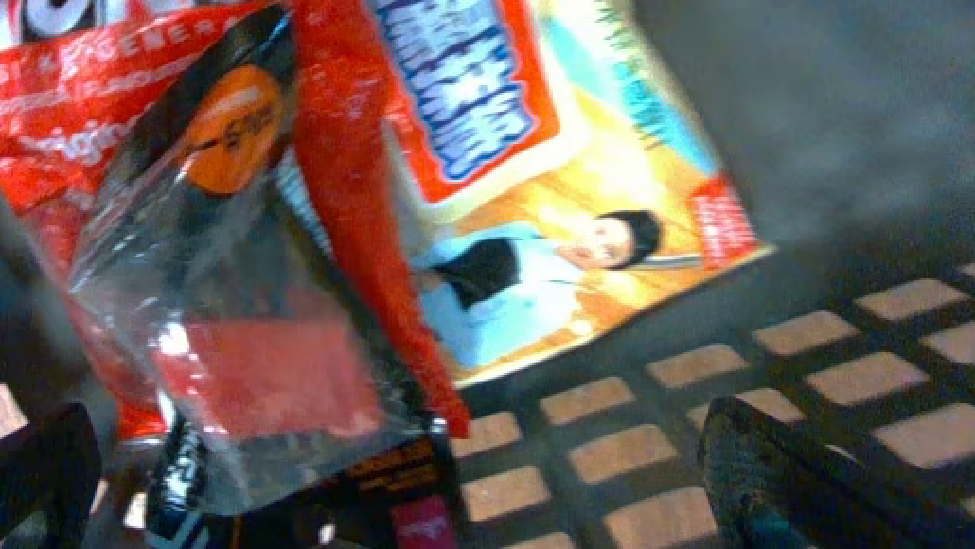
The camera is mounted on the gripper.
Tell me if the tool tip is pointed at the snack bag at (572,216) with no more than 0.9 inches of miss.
No.
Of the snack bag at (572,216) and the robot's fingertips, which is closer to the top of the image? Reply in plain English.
The snack bag at (572,216) is closer to the top edge than the robot's fingertips.
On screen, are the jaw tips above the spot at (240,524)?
Yes.
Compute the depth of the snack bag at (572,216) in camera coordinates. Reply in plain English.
The camera is 6.4 inches from the snack bag at (572,216).
